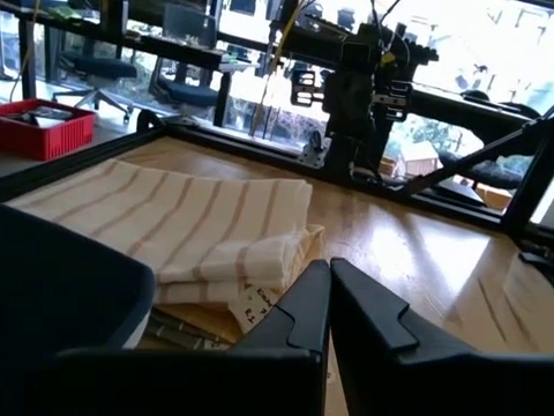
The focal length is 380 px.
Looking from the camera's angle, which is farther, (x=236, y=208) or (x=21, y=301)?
(x=236, y=208)

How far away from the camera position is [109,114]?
125.83 inches

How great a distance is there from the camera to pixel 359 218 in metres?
0.640

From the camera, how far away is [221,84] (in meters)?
2.406

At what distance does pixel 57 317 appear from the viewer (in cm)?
17.8

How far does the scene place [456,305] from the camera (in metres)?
0.460

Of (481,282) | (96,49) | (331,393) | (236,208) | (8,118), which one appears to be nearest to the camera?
(331,393)

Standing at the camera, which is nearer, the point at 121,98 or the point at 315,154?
the point at 315,154

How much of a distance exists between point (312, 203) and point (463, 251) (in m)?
0.266

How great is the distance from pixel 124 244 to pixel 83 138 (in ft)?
8.611

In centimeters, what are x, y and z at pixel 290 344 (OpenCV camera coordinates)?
(0.2, 2.2, 5.9)

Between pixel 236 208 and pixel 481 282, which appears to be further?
pixel 481 282

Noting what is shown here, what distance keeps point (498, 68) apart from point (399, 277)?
2798 millimetres

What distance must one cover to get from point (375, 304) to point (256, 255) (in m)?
0.207

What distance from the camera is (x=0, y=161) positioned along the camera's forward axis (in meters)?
2.116

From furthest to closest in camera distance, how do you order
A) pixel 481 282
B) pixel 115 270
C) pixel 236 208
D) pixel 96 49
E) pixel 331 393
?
1. pixel 96 49
2. pixel 481 282
3. pixel 236 208
4. pixel 331 393
5. pixel 115 270

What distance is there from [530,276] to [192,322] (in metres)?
0.555

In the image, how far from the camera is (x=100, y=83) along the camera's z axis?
3.269 m

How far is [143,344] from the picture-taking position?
0.286m

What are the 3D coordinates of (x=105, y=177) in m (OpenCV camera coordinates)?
(-0.189, -0.034, 0.416)

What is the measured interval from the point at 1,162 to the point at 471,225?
7.819 ft

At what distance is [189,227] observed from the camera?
0.356 metres

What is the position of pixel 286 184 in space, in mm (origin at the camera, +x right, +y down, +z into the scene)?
(11, -25, 404)
